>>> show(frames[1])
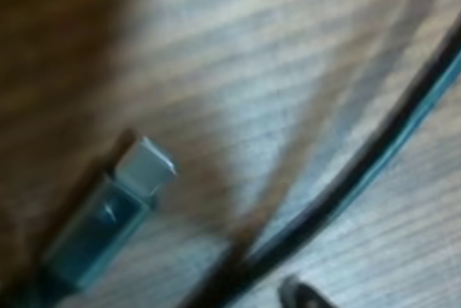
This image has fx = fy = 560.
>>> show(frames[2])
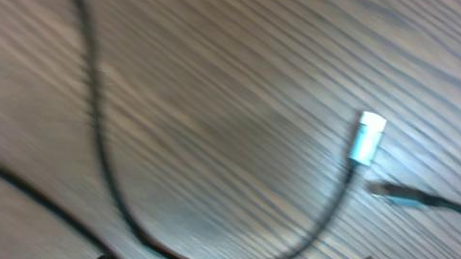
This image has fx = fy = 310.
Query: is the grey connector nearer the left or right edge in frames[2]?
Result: Right.
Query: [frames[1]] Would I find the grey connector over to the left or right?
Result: Left.
